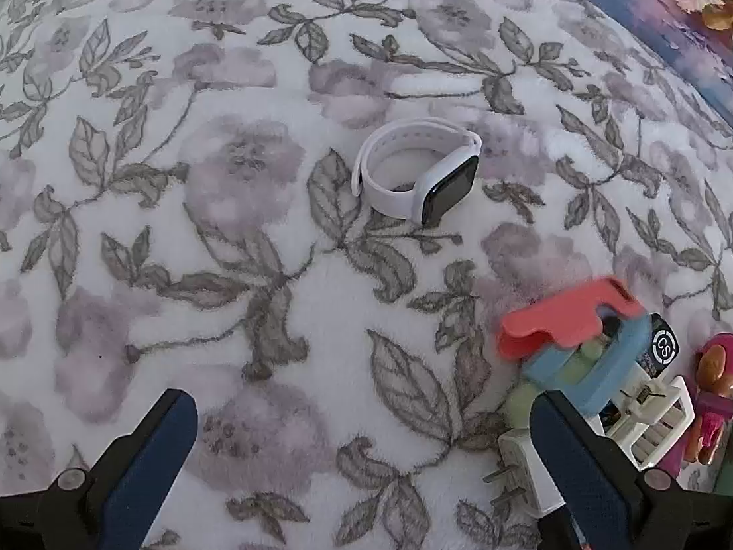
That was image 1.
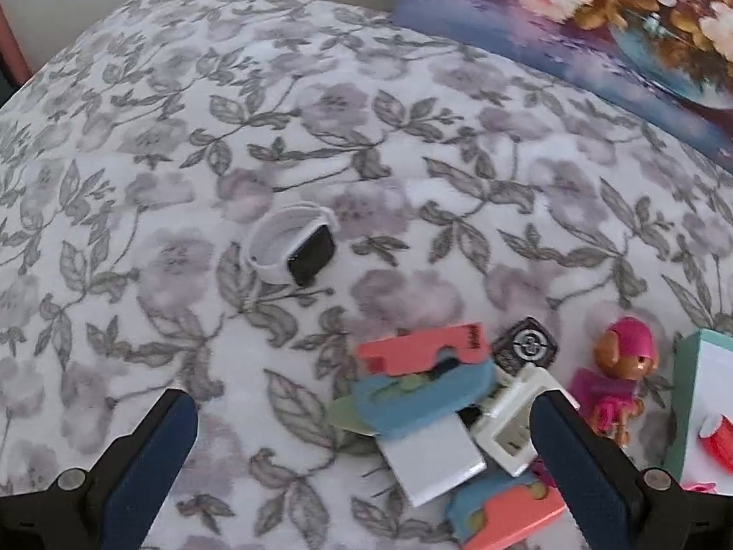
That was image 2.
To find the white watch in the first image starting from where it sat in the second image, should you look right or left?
right
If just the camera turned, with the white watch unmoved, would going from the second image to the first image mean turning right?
no
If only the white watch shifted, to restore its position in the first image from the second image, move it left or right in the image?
right
